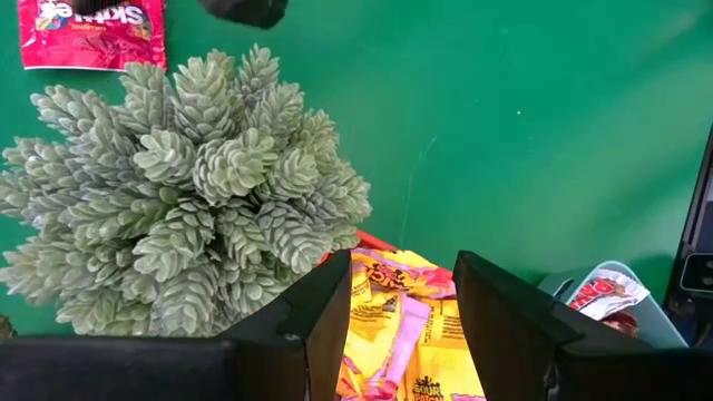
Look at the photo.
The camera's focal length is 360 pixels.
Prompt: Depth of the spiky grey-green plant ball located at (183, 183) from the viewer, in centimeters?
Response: Close to 13 centimeters.

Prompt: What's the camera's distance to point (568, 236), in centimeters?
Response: Roughly 35 centimeters from the viewpoint.

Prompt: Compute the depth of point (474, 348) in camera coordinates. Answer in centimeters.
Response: Close to 9 centimeters.

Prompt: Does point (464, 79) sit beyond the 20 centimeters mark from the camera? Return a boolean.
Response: True

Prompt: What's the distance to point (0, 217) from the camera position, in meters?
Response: Maybe 0.22 meters.

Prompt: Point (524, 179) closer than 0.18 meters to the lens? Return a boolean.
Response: False

